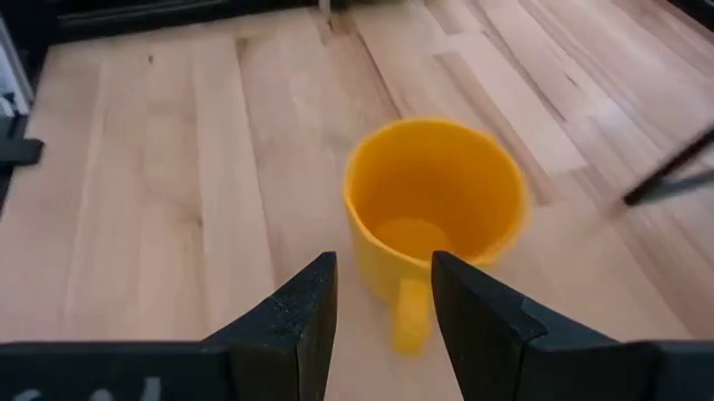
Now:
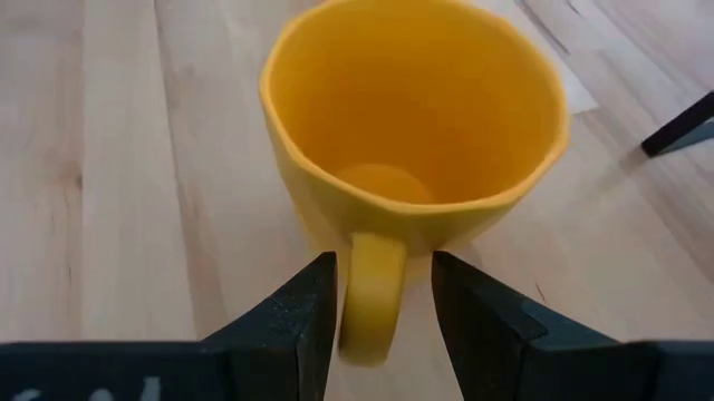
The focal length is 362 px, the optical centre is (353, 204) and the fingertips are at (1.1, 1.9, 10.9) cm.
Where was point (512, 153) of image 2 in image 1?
[495, 215]
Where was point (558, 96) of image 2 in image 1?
[520, 185]
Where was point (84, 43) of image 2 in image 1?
[198, 124]
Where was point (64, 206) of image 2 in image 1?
[191, 239]
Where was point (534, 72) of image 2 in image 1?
[505, 167]
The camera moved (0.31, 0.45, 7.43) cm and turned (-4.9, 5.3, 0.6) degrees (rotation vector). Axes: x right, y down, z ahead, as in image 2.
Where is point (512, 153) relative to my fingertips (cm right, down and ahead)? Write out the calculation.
Match in image 1: (495, 215)
Lens distortion: small
Without the rotation = (495, 215) rotated by (4.9, -5.3, -0.6) degrees = (458, 183)
Shift in x = 458 − 512 = -54 px
Pixels from centre = 458 − 353 = 105 px
Depth = (focal length × move right − pixels from centre × move ahead) ÷ shift = (362 × 0.31 − 105 × 7.43) ÷ (-54) = (112.22 − 780.15) ÷ (-54) = -667.93 ÷ (-54) = 12.4 cm
Right of the camera = (x − centre x) × depth ÷ focal length = (512 − 353) × 12.4 ÷ 362 = 5.4 cm
Down from the camera = (y − centre y) × depth ÷ focal length = (153 − 204) × 12.4 ÷ 362 = -1.7 cm
From the fingertips = (right, down, depth) − fingertips = (5.4, -1.7, 12.4) − (1.1, 1.9, 10.9) = (4.3, -3.6, 1.5) cm
Between the fingers? no
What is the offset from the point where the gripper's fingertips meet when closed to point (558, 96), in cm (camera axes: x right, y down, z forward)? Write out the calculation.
Match in image 1: (520, 185)
Lens distortion: small
Without the rotation = (520, 185) rotated by (4.9, -5.3, -0.6) degrees = (482, 153)
Shift in x = 482 − 558 = -76 px
Pixels from centre = 482 − 353 = 129 px
Depth = (focal length × move right − pixels from centre × move ahead) ÷ shift = (362 × 0.31 − 129 × 7.43) ÷ (-76) = (112.22 − 958.47) ÷ (-76) = -846.25 ÷ (-76) = 11.1 cm
Right of the camera = (x − centre x) × depth ÷ focal length = (558 − 353) × 11.1 ÷ 362 = 6.3 cm
Down from the camera = (y − centre y) × depth ÷ focal length = (96 − 204) × 11.1 ÷ 362 = -3.3 cm
From the fingertips = (right, down, depth) − fingertips = (6.3, -3.3, 11.1) − (1.1, 1.9, 10.9) = (5.2, -5.2, 0.2) cm
Between the fingers? no
